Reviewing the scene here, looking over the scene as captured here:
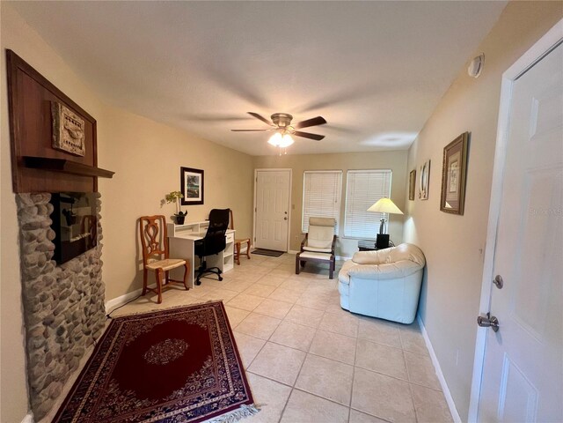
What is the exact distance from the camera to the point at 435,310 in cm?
205

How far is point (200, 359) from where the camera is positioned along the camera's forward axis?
6.40 ft

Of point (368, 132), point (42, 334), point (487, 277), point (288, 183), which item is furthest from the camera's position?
point (288, 183)

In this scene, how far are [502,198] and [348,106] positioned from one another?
1767 mm

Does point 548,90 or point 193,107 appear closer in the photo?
point 548,90

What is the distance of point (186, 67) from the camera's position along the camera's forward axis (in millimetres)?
1794

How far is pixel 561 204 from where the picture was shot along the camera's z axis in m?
0.75

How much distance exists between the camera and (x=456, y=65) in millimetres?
1661

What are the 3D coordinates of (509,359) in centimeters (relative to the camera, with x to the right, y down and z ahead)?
(99, 64, 97)

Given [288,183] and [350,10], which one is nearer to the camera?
[350,10]

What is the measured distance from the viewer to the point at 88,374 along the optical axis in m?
1.78

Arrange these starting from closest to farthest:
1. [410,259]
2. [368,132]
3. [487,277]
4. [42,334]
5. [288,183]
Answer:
1. [487,277]
2. [42,334]
3. [410,259]
4. [368,132]
5. [288,183]

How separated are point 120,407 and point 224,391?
2.25 ft

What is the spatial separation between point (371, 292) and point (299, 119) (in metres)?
2.28

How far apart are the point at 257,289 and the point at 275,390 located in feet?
5.86

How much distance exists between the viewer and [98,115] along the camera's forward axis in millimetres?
2410

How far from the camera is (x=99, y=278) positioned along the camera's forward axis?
2.31m

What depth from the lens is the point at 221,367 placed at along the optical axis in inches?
74.0

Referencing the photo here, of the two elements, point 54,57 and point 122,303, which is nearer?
point 54,57

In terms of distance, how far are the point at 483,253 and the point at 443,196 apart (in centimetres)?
82

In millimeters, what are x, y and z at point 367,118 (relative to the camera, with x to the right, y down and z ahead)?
(1074, -1162, 2811)

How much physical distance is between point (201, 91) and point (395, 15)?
1701 millimetres

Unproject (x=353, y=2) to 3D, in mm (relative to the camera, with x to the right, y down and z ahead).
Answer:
(365, -1065, 1145)
